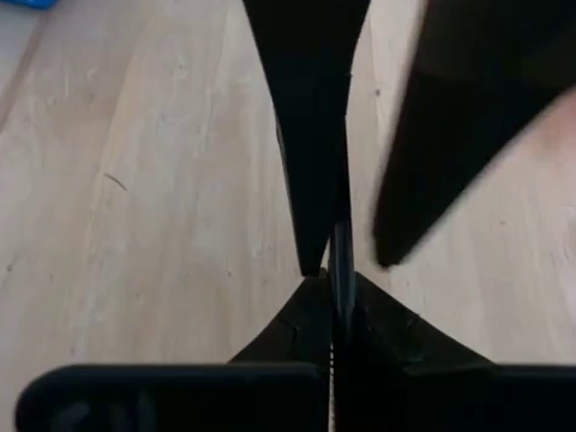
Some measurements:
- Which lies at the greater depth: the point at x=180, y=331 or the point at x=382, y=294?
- the point at x=180, y=331
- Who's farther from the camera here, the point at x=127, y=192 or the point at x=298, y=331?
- the point at x=127, y=192
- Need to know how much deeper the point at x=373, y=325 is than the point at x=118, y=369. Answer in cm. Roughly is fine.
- 4 cm
